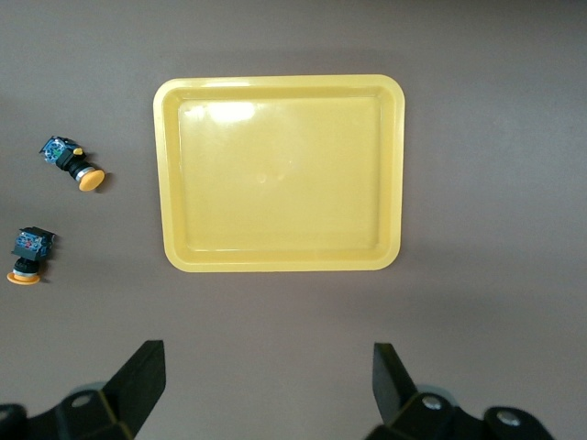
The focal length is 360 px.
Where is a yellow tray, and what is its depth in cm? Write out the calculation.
Pixel: (280, 167)
Endpoints: (159, 175), (402, 171)
Span in the image = sqrt((402 - 159)^2 + (175 - 171)^2) = 243 px
Actual span ≈ 33.3 cm
Distance = focal length * actual span / span in the image = 360 * 33.3 / 243 = 49.3 cm
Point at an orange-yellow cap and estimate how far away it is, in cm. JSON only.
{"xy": [93, 179], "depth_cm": 49.2}
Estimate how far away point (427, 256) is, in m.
0.526
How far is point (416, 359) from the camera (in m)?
0.555
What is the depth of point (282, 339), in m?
0.553
